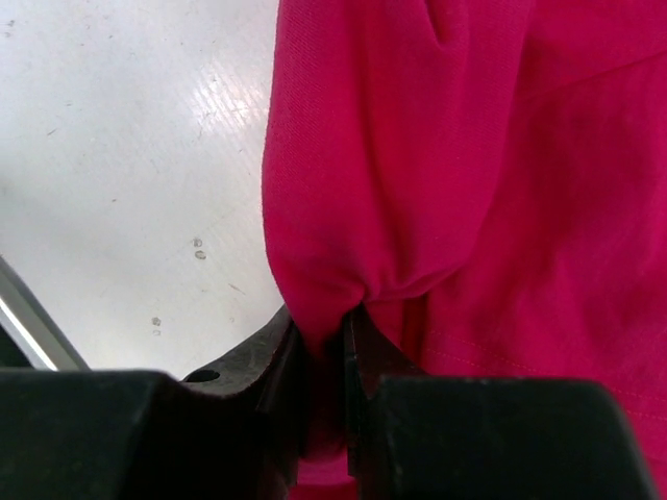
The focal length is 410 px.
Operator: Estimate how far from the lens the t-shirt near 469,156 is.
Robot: about 0.125 m
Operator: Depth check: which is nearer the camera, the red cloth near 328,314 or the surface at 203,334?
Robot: the red cloth near 328,314
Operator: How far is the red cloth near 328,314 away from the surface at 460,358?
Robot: about 0.063 m
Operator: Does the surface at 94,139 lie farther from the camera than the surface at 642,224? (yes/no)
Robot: yes
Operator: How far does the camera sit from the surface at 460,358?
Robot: about 0.151 m
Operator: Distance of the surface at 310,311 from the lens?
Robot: about 0.115 m
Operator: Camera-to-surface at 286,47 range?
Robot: about 0.105 m
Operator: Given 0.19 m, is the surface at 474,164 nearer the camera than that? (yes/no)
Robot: yes
